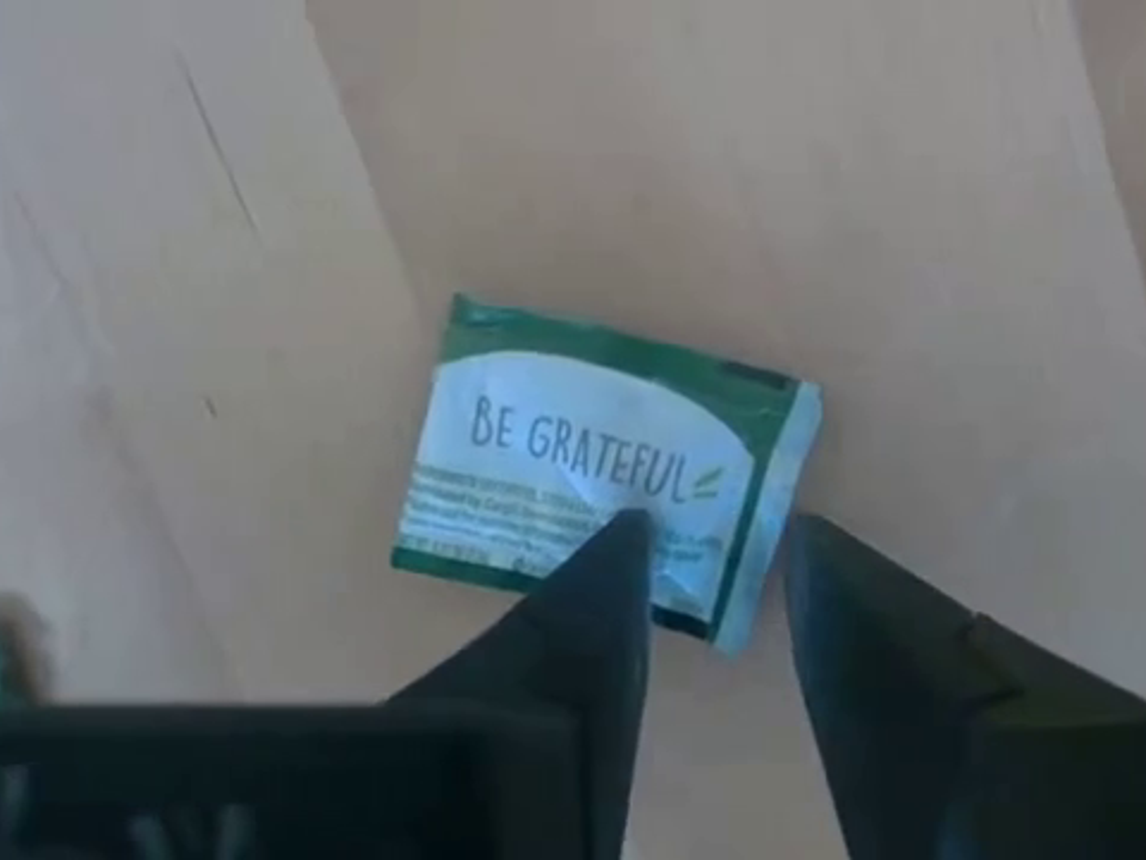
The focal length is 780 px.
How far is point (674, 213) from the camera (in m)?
0.10
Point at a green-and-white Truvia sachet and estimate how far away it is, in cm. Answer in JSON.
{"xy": [590, 421], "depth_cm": 9.8}
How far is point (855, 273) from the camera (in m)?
0.10
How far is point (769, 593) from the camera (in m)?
0.10
